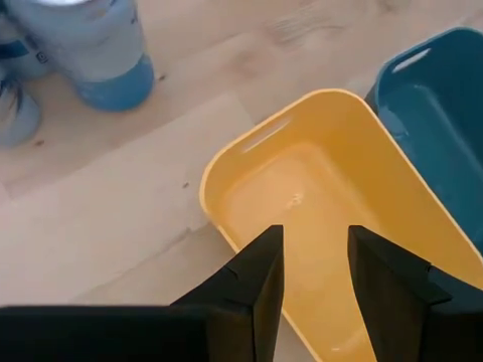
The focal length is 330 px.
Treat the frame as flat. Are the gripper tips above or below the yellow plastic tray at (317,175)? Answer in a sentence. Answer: The gripper tips appear below the yellow plastic tray at (317,175) in the frame.
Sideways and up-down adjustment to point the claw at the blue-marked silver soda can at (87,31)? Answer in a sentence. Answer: Move 12.0 centimeters left and 7.4 centimeters up.
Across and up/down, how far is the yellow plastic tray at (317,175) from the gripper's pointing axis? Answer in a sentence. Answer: You'd move 1.9 centimeters right and 4.3 centimeters down.
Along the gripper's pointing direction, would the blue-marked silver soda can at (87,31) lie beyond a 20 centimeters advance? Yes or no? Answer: no
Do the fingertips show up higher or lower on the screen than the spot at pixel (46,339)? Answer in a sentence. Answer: The fingertips are higher in the image.
